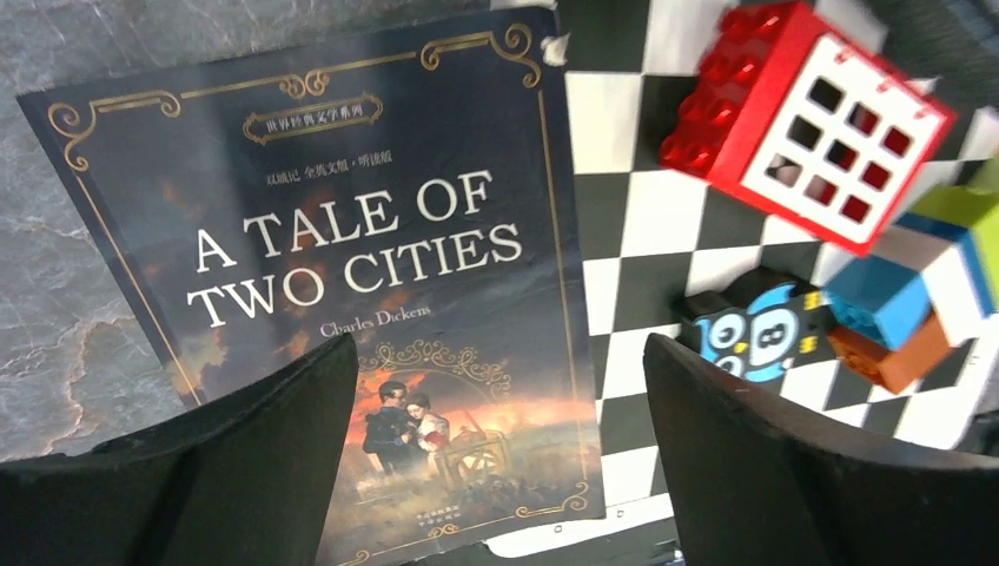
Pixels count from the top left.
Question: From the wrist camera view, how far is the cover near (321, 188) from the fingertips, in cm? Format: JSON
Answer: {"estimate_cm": 7.4}

